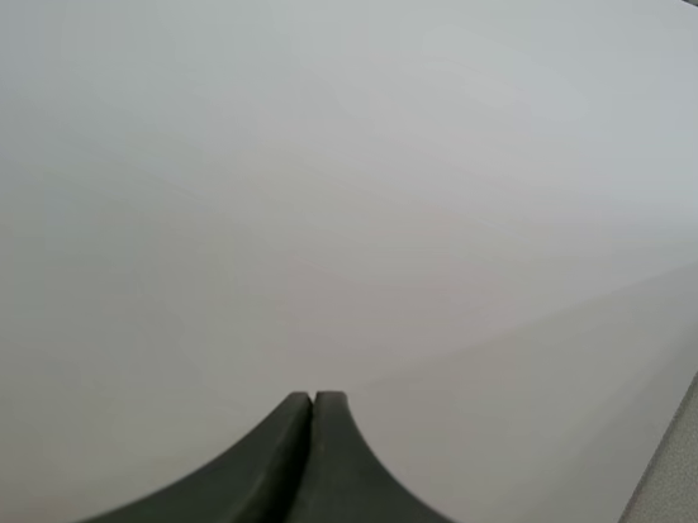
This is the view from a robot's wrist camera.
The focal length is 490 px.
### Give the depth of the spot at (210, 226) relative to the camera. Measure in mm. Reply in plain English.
The depth of the spot at (210, 226) is 423mm.

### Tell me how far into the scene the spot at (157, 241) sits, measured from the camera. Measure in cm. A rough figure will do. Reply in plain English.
The spot at (157, 241) appears at a camera distance of 42cm.

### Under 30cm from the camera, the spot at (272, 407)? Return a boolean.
false

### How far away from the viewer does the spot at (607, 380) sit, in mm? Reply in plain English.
The depth of the spot at (607, 380) is 476mm.

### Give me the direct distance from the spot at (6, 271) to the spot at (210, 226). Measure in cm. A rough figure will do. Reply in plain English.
Taking depth into account, the spot at (6, 271) and the spot at (210, 226) are 18cm apart.

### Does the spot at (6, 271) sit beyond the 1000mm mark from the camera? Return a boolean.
false

